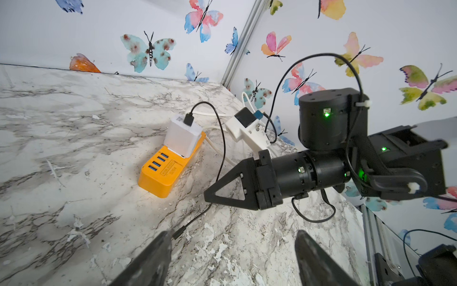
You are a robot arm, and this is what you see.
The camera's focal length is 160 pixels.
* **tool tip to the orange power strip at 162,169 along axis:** 0.141 m
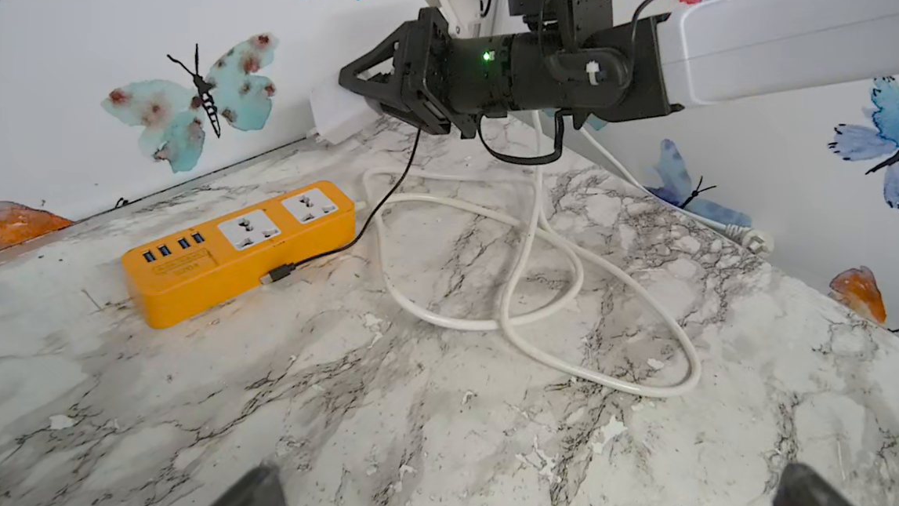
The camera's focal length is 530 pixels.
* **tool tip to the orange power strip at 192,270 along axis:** 0.232 m
